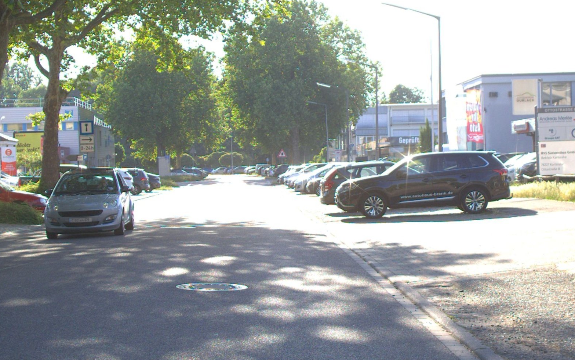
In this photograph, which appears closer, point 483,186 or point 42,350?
point 42,350

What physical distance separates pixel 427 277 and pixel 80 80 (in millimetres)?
37279

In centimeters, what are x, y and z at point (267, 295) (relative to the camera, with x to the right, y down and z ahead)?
(-23, 133, 1453)

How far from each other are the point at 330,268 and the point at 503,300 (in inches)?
185

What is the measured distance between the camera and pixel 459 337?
37.3 ft

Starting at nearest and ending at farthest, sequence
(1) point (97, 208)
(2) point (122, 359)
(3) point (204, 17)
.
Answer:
(2) point (122, 359), (1) point (97, 208), (3) point (204, 17)

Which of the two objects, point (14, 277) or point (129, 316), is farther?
point (14, 277)

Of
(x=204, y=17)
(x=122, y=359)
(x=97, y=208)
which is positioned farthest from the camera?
(x=204, y=17)

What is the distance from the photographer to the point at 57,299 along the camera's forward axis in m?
14.1

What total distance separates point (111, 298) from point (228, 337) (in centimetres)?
326

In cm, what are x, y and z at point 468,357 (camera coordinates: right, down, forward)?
(148, 144, 1027)

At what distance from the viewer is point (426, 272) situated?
17.1 metres

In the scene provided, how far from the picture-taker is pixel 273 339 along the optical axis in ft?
36.4

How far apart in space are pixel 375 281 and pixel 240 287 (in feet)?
6.18

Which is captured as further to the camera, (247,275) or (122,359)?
(247,275)

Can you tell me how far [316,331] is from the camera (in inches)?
458

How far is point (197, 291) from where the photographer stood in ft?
48.5

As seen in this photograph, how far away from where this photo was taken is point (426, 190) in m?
33.4

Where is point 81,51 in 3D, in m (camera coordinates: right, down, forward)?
(-8.73, -5.38, 53.20)

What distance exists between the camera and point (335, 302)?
13887 millimetres

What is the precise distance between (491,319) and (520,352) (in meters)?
1.94

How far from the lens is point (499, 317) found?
12438 mm

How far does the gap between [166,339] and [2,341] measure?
4.66 ft
